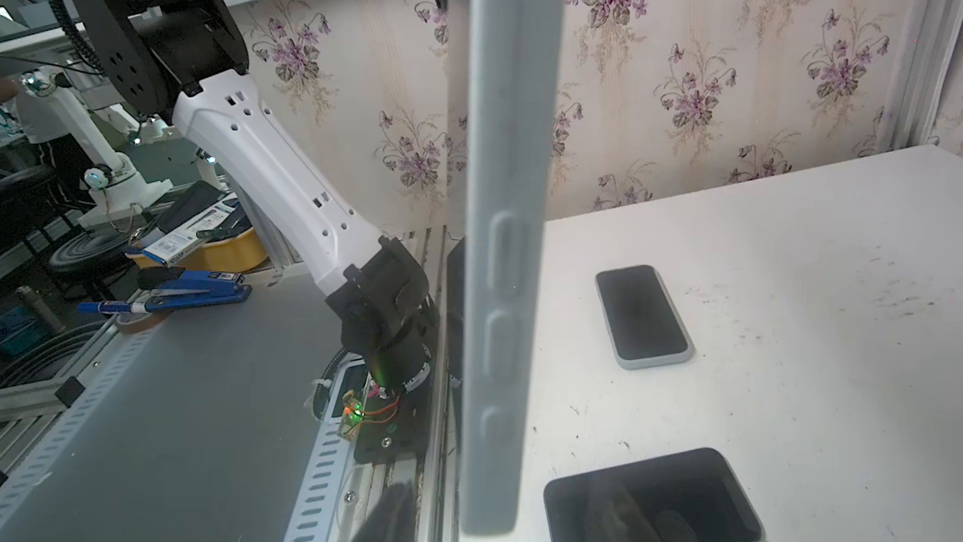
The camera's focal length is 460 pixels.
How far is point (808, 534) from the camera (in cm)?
31.3
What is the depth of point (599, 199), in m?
0.776
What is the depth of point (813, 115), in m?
0.717
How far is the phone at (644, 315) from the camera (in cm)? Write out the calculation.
Physical size ≈ 7.7 cm
Endpoints: (607, 326), (673, 307)
Size in pixels = √((673 − 607)² + (326 − 307)²) = 69 px
Depth = focal length × physical size / size in pixels = 460 × 7.7 / 69 = 51.3 cm
